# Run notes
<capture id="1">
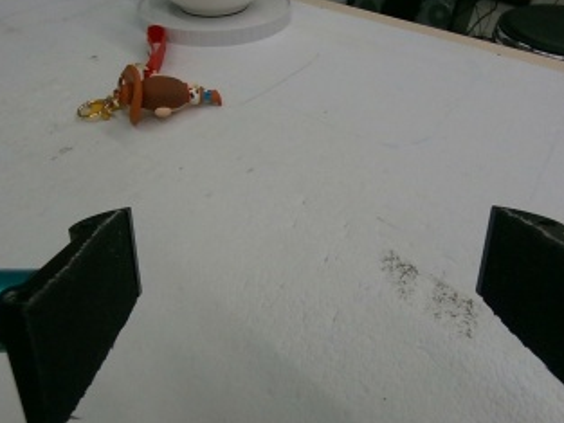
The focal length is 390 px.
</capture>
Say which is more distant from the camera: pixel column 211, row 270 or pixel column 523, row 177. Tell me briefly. Pixel column 523, row 177 is further.
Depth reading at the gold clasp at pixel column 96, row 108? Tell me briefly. Its depth is about 28.7 cm.
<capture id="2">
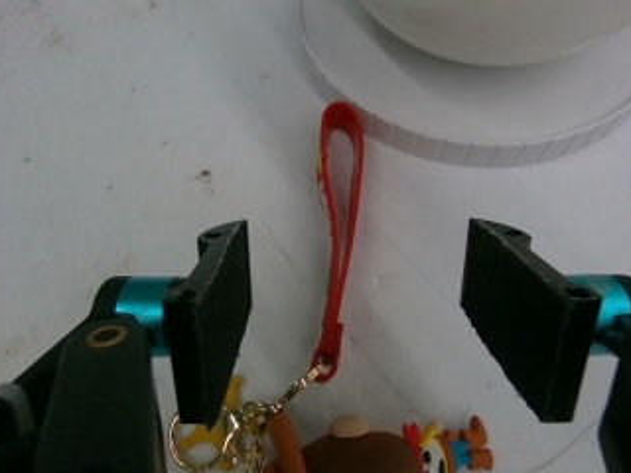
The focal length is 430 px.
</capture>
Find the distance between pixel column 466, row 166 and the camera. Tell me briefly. Around 17.7 cm.
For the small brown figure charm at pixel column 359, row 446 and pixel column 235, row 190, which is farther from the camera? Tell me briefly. The farther one is pixel column 235, row 190.
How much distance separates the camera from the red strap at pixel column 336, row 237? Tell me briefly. Its depth is about 15.8 cm.
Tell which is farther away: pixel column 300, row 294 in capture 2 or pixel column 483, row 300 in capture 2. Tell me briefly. Pixel column 300, row 294 in capture 2 is the farther one.
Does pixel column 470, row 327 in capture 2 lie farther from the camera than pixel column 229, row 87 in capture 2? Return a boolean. false
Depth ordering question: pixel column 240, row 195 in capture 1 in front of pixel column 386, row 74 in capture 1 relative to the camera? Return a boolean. true
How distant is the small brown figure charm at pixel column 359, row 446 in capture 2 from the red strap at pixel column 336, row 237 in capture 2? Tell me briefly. It's about 7.0 cm.
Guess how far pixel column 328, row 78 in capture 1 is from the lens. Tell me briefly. It's roughly 33.6 cm from the lens.
